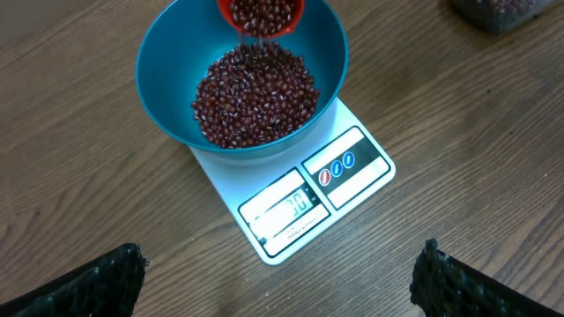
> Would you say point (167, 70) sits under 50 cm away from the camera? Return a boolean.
true
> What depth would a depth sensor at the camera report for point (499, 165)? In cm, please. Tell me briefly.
Close to 27.8 cm.
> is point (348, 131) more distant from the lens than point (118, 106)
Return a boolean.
false
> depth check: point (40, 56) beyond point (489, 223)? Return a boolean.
true
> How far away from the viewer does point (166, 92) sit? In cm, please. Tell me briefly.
About 25.1 cm.
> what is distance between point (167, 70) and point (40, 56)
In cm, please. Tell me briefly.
Looks like 25.5 cm.
